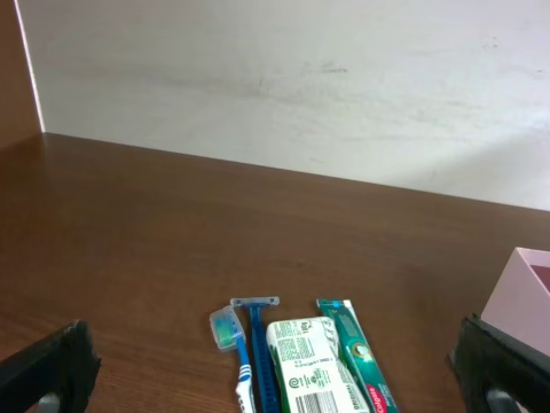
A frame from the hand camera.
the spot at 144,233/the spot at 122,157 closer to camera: The spot at 144,233
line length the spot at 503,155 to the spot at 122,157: 61.7 cm
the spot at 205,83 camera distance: 60.7 cm
